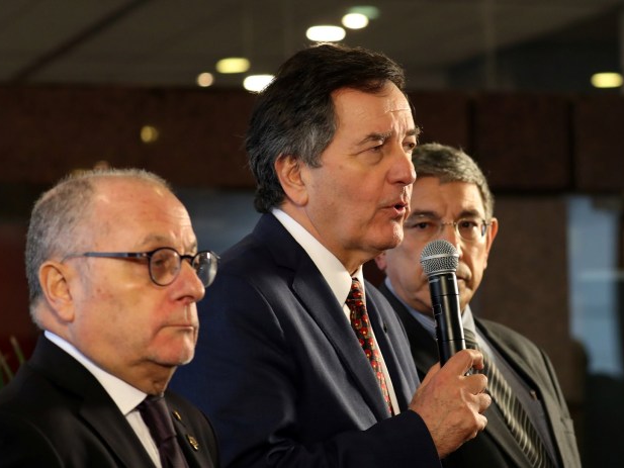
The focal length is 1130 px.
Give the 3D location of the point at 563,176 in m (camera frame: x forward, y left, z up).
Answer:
(6.27, -1.40, 0.32)

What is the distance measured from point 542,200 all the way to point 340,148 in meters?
4.01

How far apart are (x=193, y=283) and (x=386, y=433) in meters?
0.55

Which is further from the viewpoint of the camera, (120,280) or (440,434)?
(440,434)

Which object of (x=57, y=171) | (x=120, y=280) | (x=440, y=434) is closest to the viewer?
(x=120, y=280)

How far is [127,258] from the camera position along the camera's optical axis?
185cm

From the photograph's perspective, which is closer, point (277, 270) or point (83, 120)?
point (277, 270)

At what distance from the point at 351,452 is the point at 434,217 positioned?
972mm

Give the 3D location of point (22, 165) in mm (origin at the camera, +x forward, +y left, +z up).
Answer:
(5475, 1403, 334)

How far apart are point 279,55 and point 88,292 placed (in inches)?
165

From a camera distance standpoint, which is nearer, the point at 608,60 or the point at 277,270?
the point at 277,270

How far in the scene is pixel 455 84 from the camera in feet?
20.4

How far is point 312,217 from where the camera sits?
2.52 metres

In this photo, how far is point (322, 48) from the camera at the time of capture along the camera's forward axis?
259 centimetres

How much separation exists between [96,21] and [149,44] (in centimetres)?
28

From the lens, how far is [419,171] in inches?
119

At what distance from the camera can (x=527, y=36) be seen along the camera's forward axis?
633 centimetres

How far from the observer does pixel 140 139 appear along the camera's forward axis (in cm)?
565

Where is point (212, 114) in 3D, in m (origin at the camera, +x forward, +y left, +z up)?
(5.80, 0.51, 0.61)

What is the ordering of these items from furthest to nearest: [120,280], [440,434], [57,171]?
[57,171]
[440,434]
[120,280]

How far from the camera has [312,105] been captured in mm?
2520

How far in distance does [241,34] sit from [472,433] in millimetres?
3988

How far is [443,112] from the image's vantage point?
6.10m
